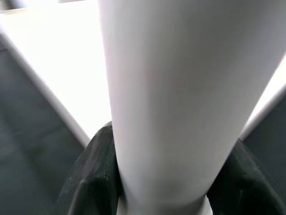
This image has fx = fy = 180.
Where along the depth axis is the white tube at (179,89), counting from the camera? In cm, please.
roughly 4.4cm

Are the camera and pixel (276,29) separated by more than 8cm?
no

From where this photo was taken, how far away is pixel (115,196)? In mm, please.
roughly 62mm

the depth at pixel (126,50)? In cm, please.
roughly 4.5cm

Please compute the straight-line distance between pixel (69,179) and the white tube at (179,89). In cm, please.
roughly 4.3cm

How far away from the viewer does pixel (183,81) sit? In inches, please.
roughly 1.7in

